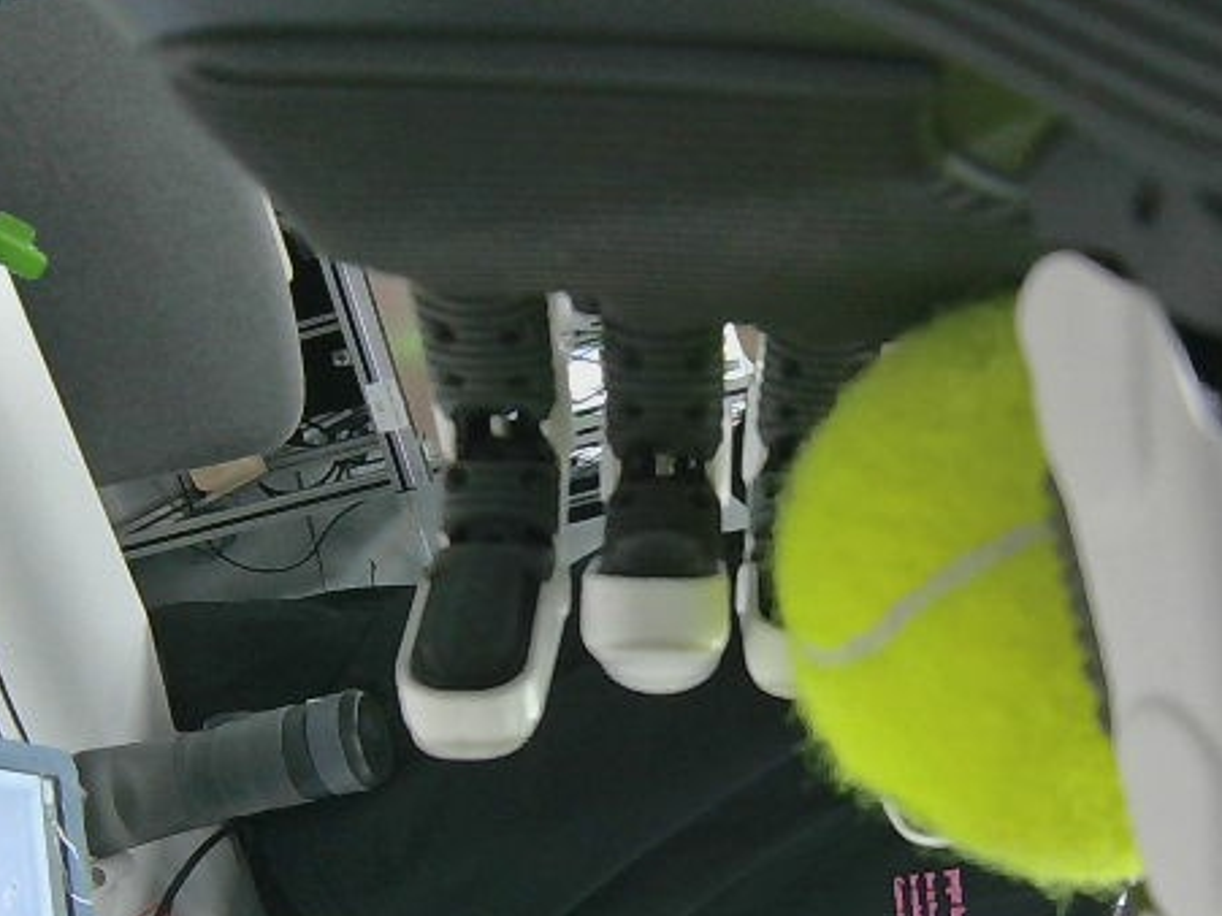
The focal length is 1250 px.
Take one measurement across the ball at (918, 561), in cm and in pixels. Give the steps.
Real span ~ 5.0 cm
Endpoints: (873, 364), (987, 863)
Span in the image = sqrt((987 - 873)**2 + (863 - 364)**2) = 512 px
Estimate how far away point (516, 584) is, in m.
0.172
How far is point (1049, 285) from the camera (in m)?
0.080
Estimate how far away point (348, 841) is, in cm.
106.0
